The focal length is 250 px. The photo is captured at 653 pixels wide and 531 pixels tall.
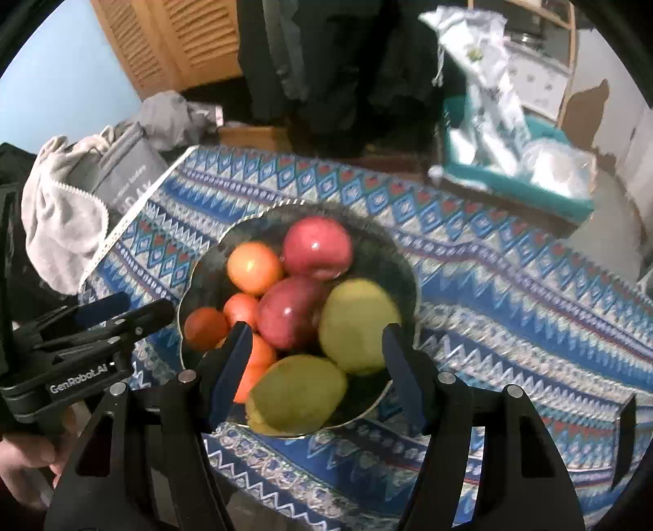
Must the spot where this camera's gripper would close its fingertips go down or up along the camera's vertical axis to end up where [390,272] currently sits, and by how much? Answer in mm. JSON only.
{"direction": "up", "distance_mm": 29}

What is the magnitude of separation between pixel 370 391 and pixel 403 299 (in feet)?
0.280

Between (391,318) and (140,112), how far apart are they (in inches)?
36.63

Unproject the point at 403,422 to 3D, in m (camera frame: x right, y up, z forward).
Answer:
(0.074, -0.133, 0.171)

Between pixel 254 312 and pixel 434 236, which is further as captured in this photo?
pixel 434 236

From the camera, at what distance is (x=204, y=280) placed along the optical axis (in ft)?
0.873

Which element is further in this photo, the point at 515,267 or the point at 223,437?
the point at 515,267

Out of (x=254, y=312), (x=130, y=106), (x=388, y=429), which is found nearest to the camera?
(x=388, y=429)

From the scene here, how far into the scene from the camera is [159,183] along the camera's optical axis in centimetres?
42.1

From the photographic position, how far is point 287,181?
0.358 m

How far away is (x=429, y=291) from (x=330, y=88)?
0.413m

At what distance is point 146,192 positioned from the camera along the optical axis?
411 millimetres

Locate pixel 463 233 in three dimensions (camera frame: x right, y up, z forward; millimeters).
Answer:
(168, 36, 250)

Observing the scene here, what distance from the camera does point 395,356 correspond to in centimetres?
9.2

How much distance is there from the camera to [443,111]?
40.8cm

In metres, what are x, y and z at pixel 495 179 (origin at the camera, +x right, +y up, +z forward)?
(0.303, 0.143, 0.329)

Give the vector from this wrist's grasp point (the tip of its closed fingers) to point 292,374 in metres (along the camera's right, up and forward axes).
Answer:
(-0.017, -0.041, 0.035)

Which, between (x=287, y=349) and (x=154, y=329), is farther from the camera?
(x=287, y=349)

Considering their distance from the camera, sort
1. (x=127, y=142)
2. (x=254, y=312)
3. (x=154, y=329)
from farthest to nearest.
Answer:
(x=127, y=142) → (x=254, y=312) → (x=154, y=329)

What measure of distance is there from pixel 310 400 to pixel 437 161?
0.456 meters

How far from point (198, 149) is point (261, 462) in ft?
1.783

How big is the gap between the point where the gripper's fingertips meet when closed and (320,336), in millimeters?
73

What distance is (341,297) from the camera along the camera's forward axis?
0.659ft

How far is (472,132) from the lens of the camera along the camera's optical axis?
0.369 m

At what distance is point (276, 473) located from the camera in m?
0.171

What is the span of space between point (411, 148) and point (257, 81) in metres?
0.469

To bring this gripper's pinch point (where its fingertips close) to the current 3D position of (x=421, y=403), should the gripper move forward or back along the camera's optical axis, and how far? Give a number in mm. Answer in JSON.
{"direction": "back", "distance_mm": 67}
